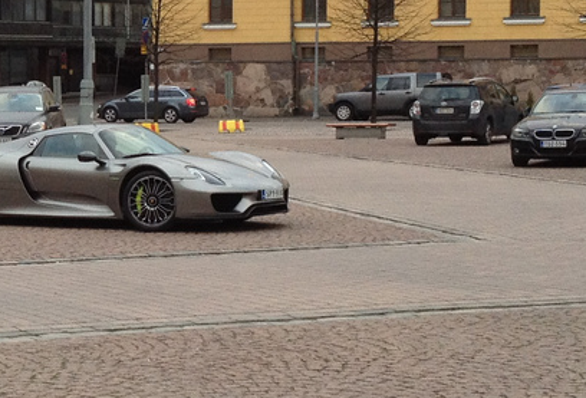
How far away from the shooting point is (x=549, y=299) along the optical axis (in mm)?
11450

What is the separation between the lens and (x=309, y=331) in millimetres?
9843

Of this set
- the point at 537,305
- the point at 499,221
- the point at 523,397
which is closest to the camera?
the point at 523,397

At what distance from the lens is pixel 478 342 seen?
9.43 m

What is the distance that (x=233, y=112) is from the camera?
66.2 m

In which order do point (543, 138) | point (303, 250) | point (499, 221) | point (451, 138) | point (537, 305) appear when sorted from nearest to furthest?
point (537, 305)
point (303, 250)
point (499, 221)
point (543, 138)
point (451, 138)

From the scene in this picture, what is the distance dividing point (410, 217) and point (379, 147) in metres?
19.8

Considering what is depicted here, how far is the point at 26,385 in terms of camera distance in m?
7.94

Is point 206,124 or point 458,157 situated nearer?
point 458,157

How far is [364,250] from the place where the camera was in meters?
14.8

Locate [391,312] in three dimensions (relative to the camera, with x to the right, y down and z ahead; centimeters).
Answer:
(66, 76, 1071)

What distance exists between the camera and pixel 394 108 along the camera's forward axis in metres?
58.3

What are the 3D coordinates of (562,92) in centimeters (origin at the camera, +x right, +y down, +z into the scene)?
(511, -202, 3035)

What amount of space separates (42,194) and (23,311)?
6806 millimetres

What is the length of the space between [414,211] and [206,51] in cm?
4894

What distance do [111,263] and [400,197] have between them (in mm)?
8475

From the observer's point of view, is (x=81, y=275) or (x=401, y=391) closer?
(x=401, y=391)

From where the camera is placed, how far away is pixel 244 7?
219 ft

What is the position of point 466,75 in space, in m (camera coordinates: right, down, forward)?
(6.81, -4.87, 62.79)

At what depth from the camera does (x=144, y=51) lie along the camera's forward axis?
54.7 metres

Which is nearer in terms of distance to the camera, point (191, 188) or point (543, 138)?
point (191, 188)

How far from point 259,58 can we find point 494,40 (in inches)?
401

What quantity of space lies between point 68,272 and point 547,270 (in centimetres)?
397
